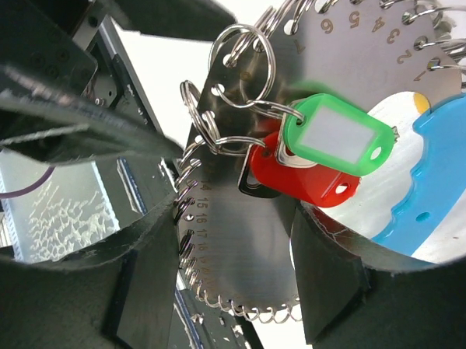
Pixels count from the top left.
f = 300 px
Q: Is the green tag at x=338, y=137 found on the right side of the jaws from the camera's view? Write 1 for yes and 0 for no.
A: 1
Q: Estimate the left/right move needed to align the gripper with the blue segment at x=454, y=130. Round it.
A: 0.08 m right
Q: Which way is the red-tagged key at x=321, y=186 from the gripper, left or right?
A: Right
